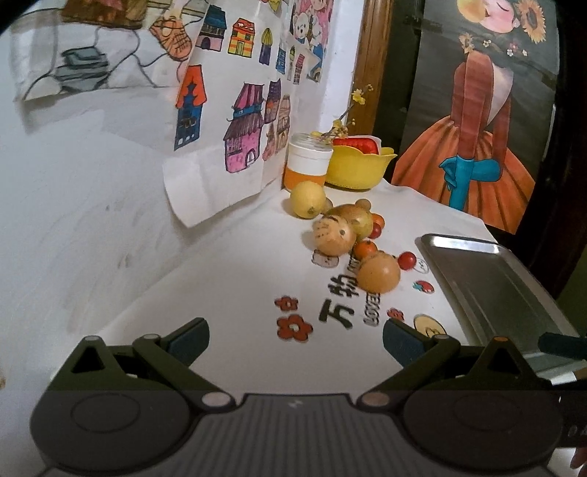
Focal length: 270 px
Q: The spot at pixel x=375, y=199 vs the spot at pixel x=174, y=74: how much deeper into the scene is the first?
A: About 0.401 m.
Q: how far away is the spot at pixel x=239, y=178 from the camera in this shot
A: About 0.331 m.
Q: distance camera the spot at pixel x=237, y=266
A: About 0.284 m.
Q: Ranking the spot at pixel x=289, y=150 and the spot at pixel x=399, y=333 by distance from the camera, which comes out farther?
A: The spot at pixel x=289, y=150.
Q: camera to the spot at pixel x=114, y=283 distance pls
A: About 0.188 m.
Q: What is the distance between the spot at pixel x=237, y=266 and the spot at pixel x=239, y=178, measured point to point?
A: About 0.118 m.
